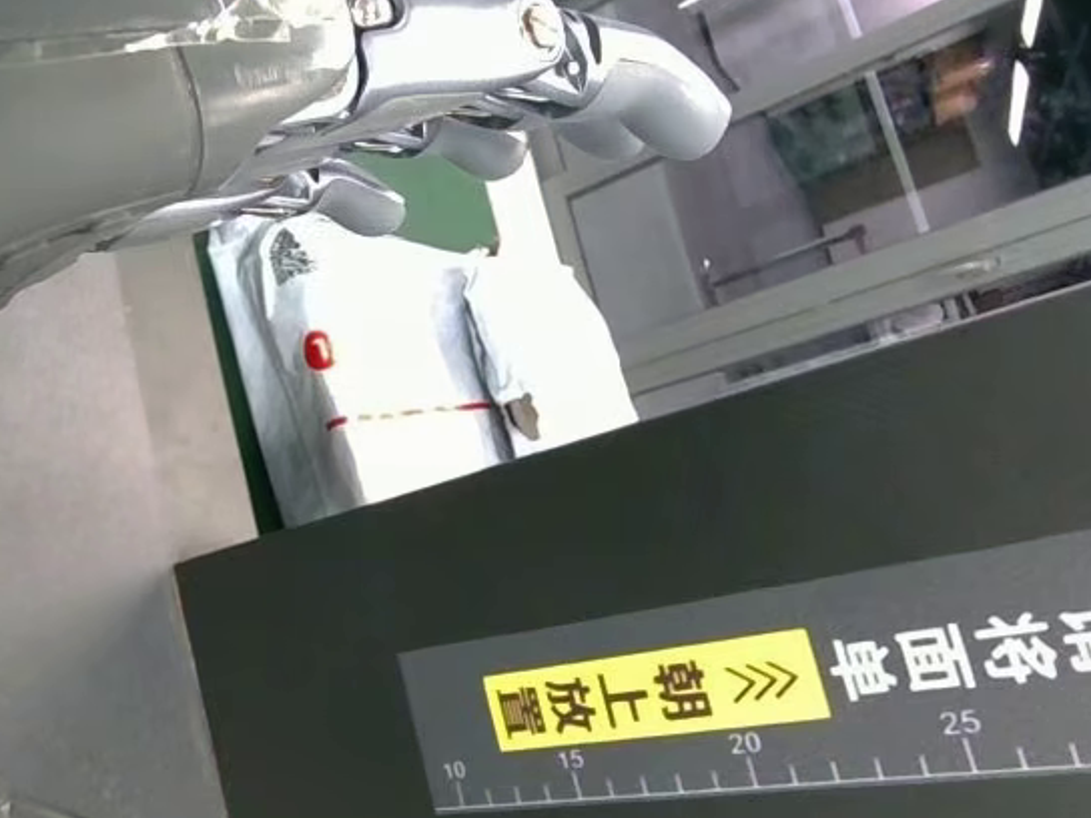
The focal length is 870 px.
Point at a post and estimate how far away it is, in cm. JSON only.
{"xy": [829, 618], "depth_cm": 19.0}
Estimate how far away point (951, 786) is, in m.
0.178
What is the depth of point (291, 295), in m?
0.391
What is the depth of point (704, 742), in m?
0.204
